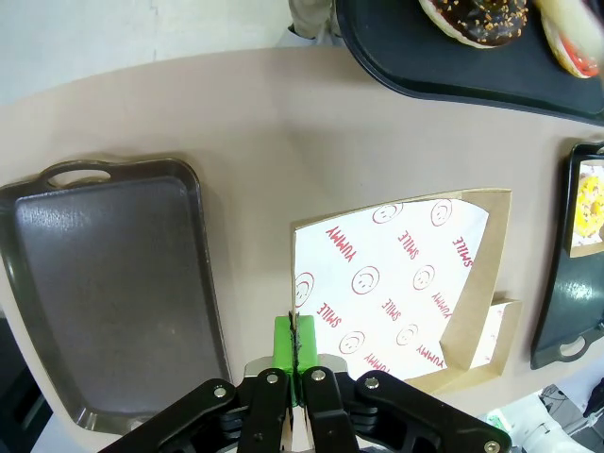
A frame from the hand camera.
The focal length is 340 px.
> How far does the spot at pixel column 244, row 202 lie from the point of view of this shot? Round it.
36 centimetres.
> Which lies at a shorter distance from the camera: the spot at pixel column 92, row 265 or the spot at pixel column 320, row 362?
The spot at pixel column 320, row 362.
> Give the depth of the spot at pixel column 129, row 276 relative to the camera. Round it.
36 centimetres.
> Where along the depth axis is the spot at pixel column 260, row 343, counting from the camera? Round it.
41 centimetres.
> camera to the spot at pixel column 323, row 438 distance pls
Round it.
7 centimetres.
